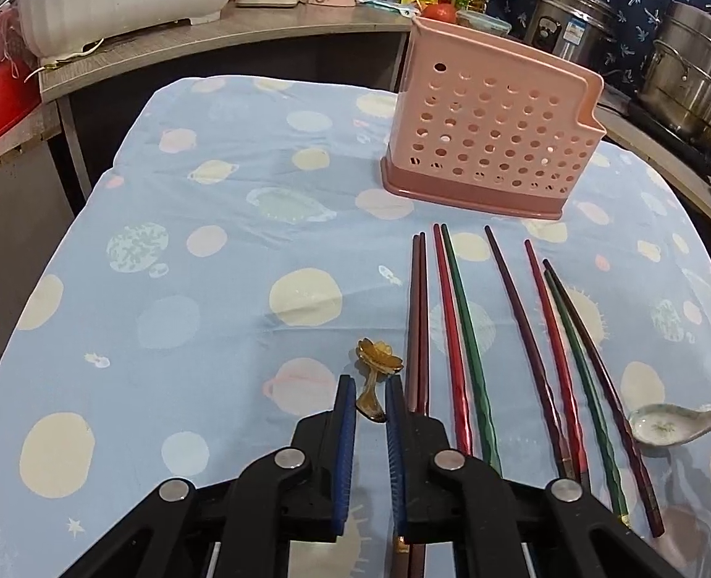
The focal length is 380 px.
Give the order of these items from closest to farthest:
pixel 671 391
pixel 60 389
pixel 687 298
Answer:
pixel 60 389, pixel 671 391, pixel 687 298

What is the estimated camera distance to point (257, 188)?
30.1 cm

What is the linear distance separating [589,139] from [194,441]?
36.7 centimetres

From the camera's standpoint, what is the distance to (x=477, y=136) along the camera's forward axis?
0.891ft

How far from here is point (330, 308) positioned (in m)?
0.236

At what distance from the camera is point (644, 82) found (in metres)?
0.626

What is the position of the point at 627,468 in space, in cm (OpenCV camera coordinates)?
(17.6, 11.8, 18.0)

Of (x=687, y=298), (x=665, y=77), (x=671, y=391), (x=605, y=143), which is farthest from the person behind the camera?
(x=665, y=77)

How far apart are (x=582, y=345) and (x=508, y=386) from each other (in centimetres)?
8.0

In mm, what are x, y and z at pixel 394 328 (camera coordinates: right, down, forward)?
(24, 24, 233)

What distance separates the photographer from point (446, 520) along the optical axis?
0.215 ft

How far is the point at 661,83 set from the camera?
564 millimetres

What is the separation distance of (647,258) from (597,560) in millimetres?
392

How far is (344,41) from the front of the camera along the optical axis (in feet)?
2.664

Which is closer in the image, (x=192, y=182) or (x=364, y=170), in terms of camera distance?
(x=192, y=182)

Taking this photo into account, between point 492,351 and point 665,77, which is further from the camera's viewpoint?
point 665,77

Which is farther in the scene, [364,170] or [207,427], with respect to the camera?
[364,170]

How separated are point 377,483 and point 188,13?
0.708 metres

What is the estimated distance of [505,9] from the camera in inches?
41.53

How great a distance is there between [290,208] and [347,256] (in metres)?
0.065

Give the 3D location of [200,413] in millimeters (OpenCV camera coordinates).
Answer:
(-82, 65, 180)

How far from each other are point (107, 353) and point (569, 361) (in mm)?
302

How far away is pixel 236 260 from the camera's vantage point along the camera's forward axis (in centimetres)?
25.0
